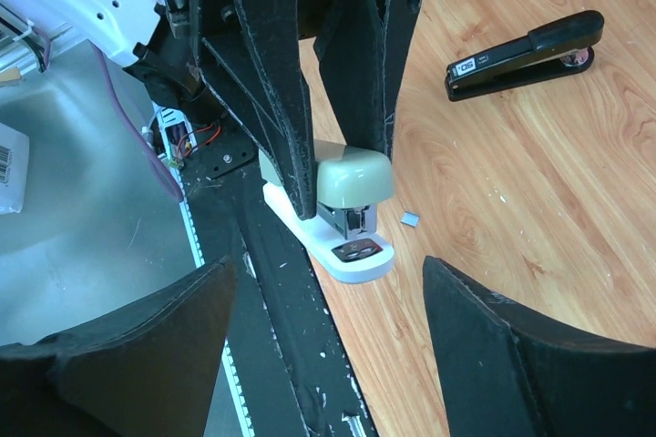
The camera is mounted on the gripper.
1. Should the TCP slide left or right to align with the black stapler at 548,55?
Right.
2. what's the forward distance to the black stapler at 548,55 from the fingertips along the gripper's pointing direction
About 29.3 cm.
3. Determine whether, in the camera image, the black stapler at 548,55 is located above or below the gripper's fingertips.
Above.
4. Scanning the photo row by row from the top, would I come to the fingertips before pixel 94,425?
Yes.
